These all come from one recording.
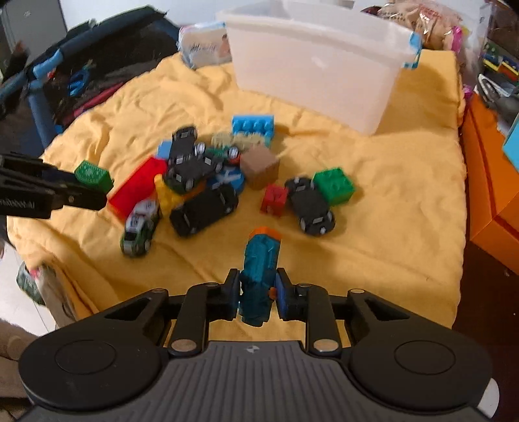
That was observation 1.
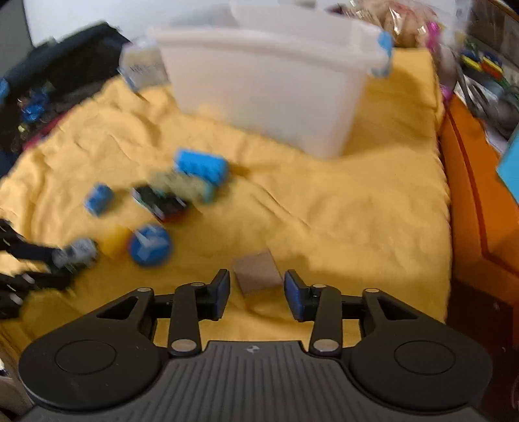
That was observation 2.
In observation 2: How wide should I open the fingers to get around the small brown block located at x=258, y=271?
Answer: 0.030m
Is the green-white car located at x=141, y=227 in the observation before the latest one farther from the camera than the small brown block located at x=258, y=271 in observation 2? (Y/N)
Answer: Y
